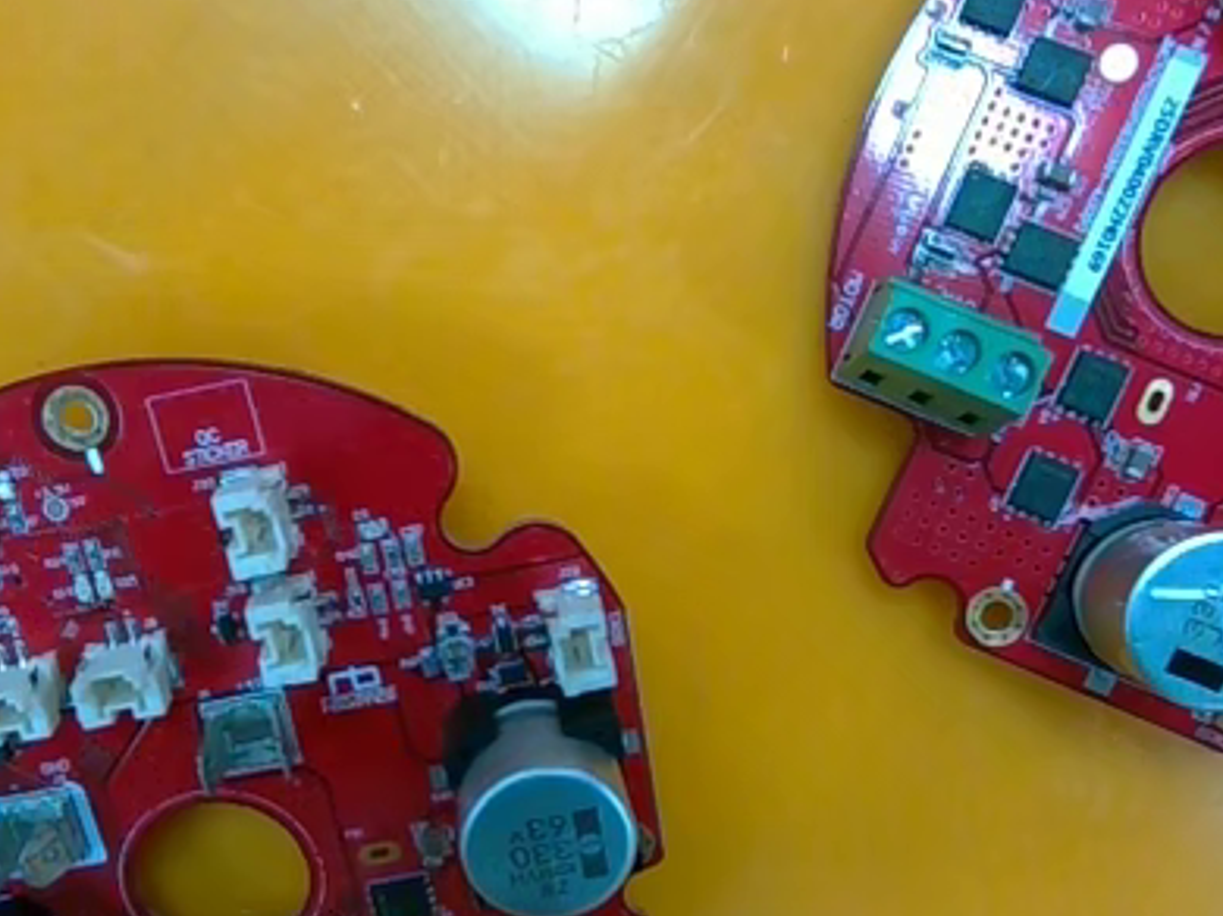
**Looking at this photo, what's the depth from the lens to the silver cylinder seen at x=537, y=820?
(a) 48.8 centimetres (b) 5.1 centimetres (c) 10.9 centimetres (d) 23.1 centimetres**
(c) 10.9 centimetres

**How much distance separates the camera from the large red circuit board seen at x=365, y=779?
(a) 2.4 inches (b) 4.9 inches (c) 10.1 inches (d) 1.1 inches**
(b) 4.9 inches

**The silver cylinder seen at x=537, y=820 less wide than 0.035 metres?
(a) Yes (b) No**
(a) Yes

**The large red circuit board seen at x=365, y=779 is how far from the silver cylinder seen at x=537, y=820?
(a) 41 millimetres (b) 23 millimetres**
(b) 23 millimetres

